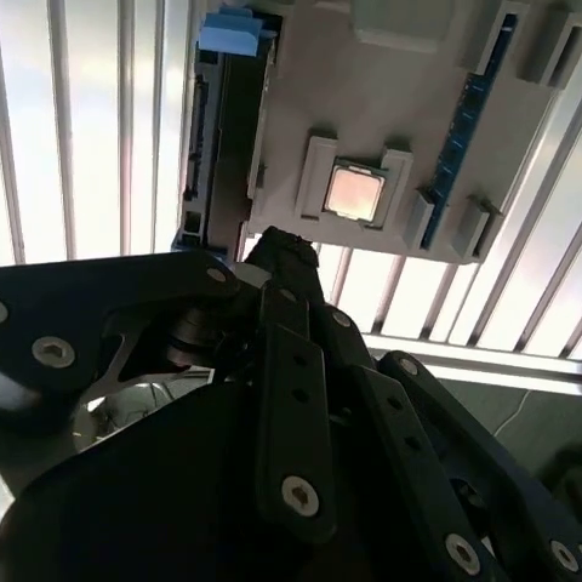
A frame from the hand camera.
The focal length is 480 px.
Q: How wide should I open the fingers to get around the square silver processor chip, in cm?
A: 3.2 cm
Q: Need depth of the square silver processor chip from the camera. Give it in cm.
A: 30.5 cm
